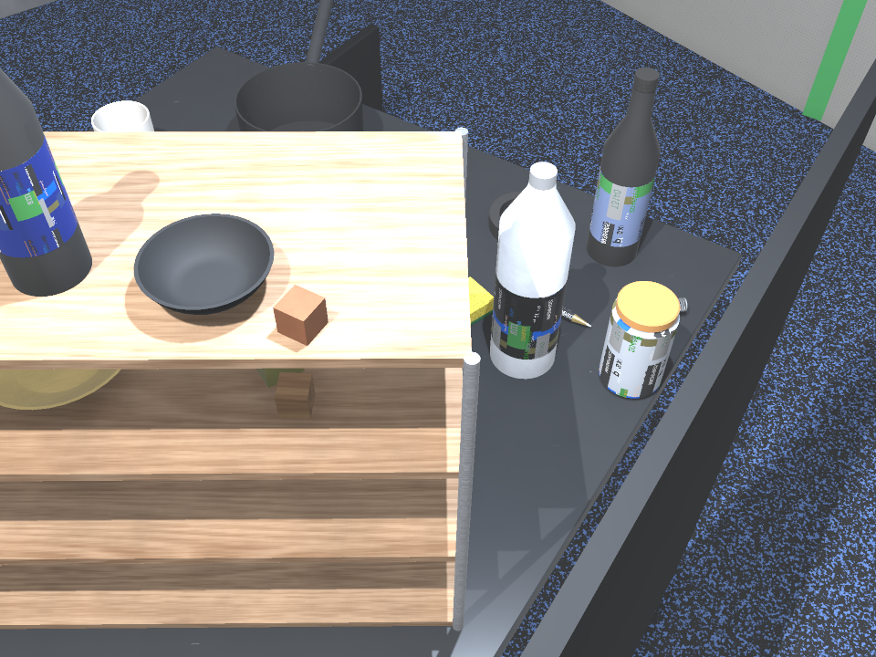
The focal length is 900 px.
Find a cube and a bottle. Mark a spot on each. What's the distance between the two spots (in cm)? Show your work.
Cube: at (300, 315), depth ≈ 61.9 cm
Bottle: at (531, 276), depth ≈ 104.5 cm
Offset in the image plane ≈ 21.0 cm
Depth offset = 104.5 - 61.9 = 42.6 cm
Total distance = sqrt(offset in the image plane^2 + depth offset^2) = sqrt(21.0^2 + 42.6^2) = 47.5 cm
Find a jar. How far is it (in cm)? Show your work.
Position in the image: (639, 338)
Edge pixels: (625, 396), (653, 281)
Size in pixels = sqrt((653 - 625)^2 + (396 - 281)^2) = 118 px
Real size ≈ 15.4 cm
Distance = focal length * real size / size in pixels = 900 * 15.4 / 118 = 117.5 cm
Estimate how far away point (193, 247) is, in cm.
68.7
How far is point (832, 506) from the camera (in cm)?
213.6
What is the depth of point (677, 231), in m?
1.381
